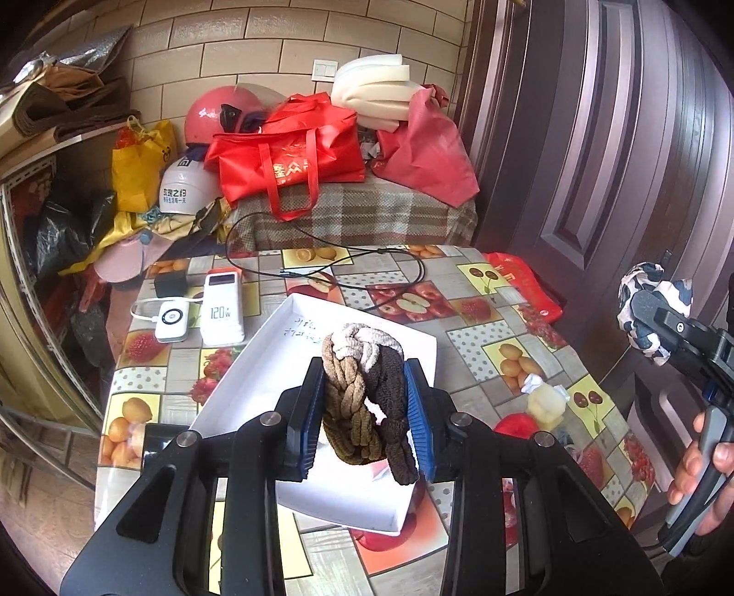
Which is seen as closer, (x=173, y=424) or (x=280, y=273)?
(x=173, y=424)

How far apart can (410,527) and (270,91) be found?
101.6 cm

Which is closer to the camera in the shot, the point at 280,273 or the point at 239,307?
the point at 239,307

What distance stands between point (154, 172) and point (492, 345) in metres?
0.944

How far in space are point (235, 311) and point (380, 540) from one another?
376 millimetres

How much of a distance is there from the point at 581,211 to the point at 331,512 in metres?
0.947

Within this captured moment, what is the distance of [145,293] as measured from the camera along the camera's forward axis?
1.460 feet

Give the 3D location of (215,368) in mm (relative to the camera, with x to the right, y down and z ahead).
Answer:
(-216, 100, 366)

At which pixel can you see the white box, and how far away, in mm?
(257, 366), 377 mm

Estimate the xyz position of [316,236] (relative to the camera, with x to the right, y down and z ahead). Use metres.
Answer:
(-0.128, -0.175, 0.760)

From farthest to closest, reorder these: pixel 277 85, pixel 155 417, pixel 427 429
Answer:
1. pixel 277 85
2. pixel 155 417
3. pixel 427 429

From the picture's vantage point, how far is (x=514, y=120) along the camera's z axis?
0.642 meters

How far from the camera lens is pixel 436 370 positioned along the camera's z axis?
431 mm

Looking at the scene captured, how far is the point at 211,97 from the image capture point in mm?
535

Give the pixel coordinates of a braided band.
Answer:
[362,394]

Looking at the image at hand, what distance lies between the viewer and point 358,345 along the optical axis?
4.39 inches

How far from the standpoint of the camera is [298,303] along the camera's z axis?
461 mm

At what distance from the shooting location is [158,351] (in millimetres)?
357

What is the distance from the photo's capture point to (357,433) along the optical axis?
0.326ft
